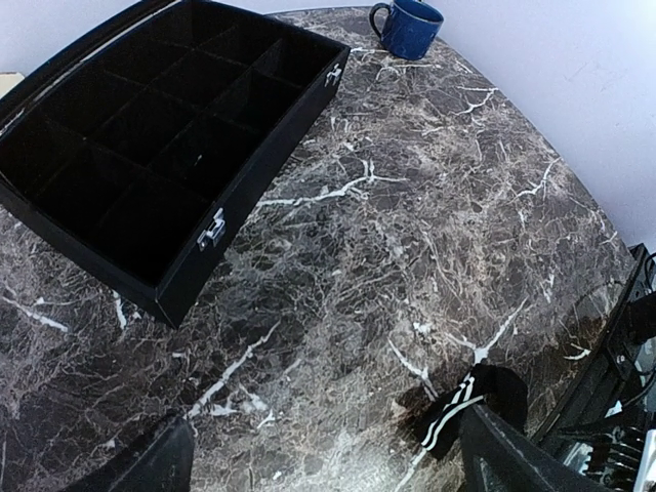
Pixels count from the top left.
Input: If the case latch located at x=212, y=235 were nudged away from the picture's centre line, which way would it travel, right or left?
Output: Left.
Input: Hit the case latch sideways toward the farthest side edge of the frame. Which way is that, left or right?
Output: Right.
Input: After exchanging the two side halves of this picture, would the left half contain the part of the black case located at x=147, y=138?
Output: No.
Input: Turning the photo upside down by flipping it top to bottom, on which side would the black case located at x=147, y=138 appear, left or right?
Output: Left.
